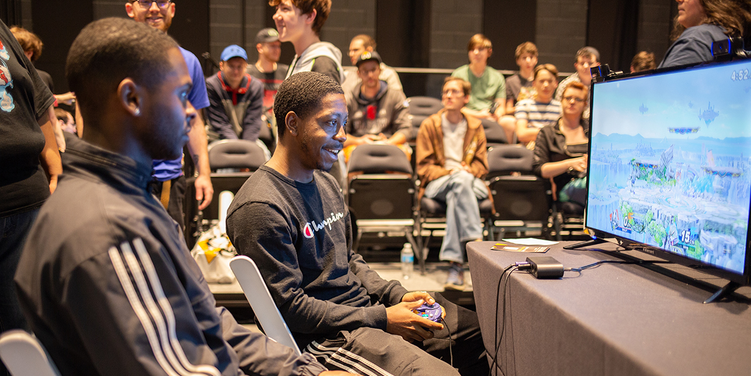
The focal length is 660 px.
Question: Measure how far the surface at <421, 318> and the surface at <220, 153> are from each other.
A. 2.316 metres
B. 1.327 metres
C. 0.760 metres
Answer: A. 2.316 metres

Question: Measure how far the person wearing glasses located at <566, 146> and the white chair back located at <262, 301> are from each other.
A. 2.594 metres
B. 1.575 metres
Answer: A. 2.594 metres

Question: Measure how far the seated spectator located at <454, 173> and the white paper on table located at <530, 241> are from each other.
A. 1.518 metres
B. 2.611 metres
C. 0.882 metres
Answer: A. 1.518 metres

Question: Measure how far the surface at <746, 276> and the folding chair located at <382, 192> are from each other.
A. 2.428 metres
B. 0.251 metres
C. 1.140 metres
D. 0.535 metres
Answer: A. 2.428 metres

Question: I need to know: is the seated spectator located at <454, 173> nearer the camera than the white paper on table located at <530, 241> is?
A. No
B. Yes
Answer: A. No

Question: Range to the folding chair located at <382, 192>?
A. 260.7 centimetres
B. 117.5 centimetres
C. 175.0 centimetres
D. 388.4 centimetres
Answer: D. 388.4 centimetres

